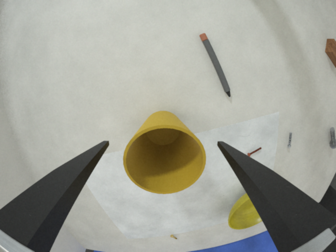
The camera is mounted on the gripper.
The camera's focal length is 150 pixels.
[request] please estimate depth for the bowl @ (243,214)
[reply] 327 mm
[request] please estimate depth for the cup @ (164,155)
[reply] 221 mm
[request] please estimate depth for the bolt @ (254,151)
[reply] 261 mm
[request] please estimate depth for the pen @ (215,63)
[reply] 200 mm
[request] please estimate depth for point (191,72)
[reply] 212 mm
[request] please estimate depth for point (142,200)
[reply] 294 mm
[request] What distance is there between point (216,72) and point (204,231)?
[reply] 407 mm
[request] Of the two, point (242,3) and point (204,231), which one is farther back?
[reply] point (204,231)
